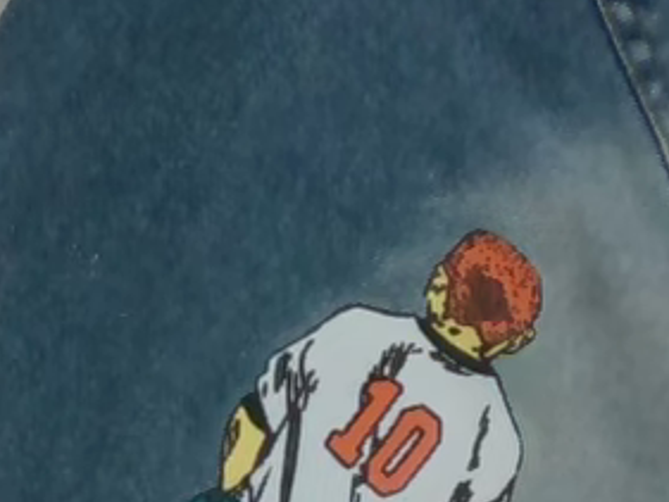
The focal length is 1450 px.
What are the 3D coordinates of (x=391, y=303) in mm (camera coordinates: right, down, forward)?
(13, 12, 326)

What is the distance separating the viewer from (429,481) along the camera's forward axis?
0.319 meters

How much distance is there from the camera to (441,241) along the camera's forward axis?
0.333m

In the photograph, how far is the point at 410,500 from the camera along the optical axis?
1.039 feet

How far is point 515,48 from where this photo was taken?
346 millimetres

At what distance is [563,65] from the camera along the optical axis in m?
0.348

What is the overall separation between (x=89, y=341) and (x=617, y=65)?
140 millimetres

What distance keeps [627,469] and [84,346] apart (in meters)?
0.125

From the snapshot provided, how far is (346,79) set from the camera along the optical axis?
335mm

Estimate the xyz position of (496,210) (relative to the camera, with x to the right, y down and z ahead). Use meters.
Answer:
(0.037, -0.009, 0.337)

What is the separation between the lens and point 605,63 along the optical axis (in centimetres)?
35.0

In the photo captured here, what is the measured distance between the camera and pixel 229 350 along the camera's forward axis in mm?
316

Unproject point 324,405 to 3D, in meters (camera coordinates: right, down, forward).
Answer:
(-0.002, 0.034, 0.317)

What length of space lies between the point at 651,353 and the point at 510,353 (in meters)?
0.033

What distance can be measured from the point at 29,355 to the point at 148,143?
2.12 inches

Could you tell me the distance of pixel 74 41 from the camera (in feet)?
1.069

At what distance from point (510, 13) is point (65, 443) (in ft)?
0.470
